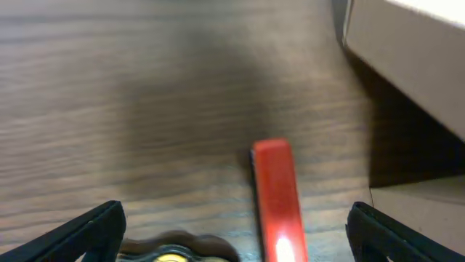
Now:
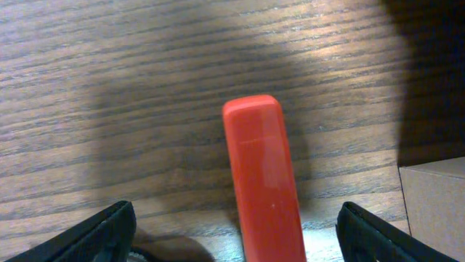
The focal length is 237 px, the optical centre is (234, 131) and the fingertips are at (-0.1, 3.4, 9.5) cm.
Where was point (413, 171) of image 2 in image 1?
[383, 192]
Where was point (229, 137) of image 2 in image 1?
[259, 164]
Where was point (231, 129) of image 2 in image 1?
[260, 160]
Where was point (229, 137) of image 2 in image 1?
[259, 165]
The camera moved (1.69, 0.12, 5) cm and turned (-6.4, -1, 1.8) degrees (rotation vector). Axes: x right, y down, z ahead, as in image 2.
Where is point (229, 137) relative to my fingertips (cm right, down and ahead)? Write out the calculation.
Match in image 1: (259, 164)
Lens distortion: small
Without the rotation = (259, 164) rotated by (6.4, 1, -1.8) degrees = (264, 137)
Parallax in x = 264 - 229 = 35 px
Pixels from centre = 264 - 234 = 30 px
Depth = (focal length * move right - pixels from centre * move ahead) / parallax = (237 * 1.69 - 30 * 5) / 35 = (400.53 - 150) / 35 = 250.53 / 35 = 7.2 cm
Right of the camera = (x - centre x) * depth / focal length = (229 - 234) * 7.2 / 237 = -0.2 cm
Down from the camera = (y - centre y) * depth / focal length = (137 - 131) * 7.2 / 237 = 0.2 cm
From the fingertips = (right, down, depth) - fingertips = (-0.2, 0.2, 7.2) - (-0.1, 3.4, 9.5) = (-0.1, -3.2, -2.3) cm
Would the fingertips close on that exact spot? no
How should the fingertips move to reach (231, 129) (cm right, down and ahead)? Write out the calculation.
Match in image 1: (260, 160)
Lens distortion: small
Without the rotation = (260, 160) rotated by (6.4, 1, -1.8) degrees = (264, 133)
Parallax in x = 264 - 231 = 33 px
Pixels from centre = 264 - 234 = 30 px
Depth = (focal length * move right - pixels from centre * move ahead) / parallax = (237 * 1.69 - 30 * 5) / 33 = (400.53 - 150) / 33 = 250.53 / 33 = 7.6 cm
Right of the camera = (x - centre x) * depth / focal length = (231 - 234) * 7.6 / 237 = -0.1 cm
Down from the camera = (y - centre y) * depth / focal length = (129 - 131) * 7.6 / 237 = -0.1 cm
From the fingertips = (right, down, depth) - fingertips = (-0.1, -0.1, 7.6) - (-0.1, 3.4, 9.5) = (0.0, -3.5, -1.9) cm
Would the fingertips close on that exact spot? no
